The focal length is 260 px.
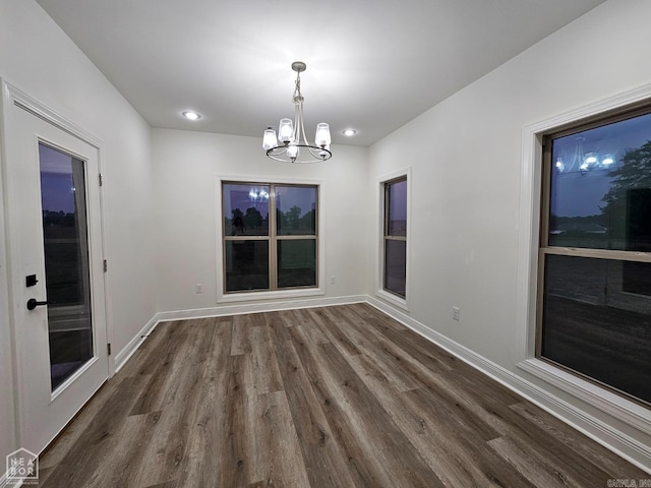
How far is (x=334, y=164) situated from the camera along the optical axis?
438cm

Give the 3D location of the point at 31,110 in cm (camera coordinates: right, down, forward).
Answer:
(-175, -80, 154)

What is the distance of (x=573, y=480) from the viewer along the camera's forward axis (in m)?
1.39

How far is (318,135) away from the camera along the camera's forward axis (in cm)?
216

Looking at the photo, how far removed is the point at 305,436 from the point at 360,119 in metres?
3.40

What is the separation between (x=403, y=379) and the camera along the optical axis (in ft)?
7.59

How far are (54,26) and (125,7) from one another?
58 cm

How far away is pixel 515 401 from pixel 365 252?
295cm

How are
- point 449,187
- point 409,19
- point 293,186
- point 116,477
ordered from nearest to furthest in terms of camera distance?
point 116,477 → point 409,19 → point 449,187 → point 293,186

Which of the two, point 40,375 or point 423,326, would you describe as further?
point 423,326

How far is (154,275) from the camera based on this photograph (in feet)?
11.8

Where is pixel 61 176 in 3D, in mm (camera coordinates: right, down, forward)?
(-1886, -483, 1845)

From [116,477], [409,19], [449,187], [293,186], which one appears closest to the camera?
[116,477]

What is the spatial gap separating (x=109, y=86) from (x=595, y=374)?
4.71 meters

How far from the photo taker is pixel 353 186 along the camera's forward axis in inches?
177

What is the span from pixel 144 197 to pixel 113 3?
2162 mm

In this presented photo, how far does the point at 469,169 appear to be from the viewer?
102 inches

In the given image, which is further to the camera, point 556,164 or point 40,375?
point 556,164

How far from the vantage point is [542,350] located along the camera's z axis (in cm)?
210

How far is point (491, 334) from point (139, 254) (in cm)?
390

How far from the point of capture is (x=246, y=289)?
4266 millimetres

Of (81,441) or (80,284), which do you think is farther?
(80,284)

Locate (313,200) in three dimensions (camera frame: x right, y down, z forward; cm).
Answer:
(-20, -75, 448)
